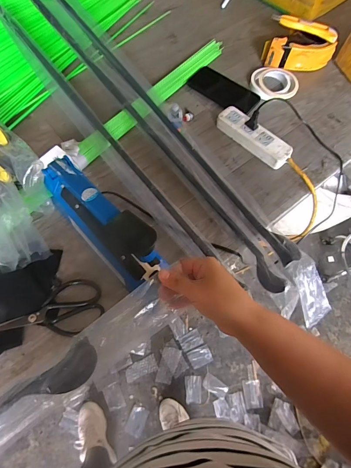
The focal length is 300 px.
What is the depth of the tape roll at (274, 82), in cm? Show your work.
Opposite edges: (249, 83), (298, 83)
Actual size across the line of sight ≈ 11.5 cm
Size in the image = 298 − 249 = 49 px
Distance from the camera = focal length × actual size ÷ size in the image = 300 × 11.5 ÷ 49 = 70.4 cm
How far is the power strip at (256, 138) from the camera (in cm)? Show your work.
Opposite edges: (219, 113), (287, 162)
Actual size across the line of sight ≈ 17.4 cm
Size in the image = √((287 − 219)² + (162 − 113)²) = 84 px
Distance from the camera = focal length × actual size ÷ size in the image = 300 × 17.4 ÷ 84 = 62.1 cm
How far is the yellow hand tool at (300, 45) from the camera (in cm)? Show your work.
Opposite edges: (265, 42), (331, 58)
Actual size across the line of sight ≈ 16.5 cm
Size in the image = √((331 − 265)² + (58 − 42)²) = 68 px
Distance from the camera = focal length × actual size ÷ size in the image = 300 × 16.5 ÷ 68 = 72.8 cm
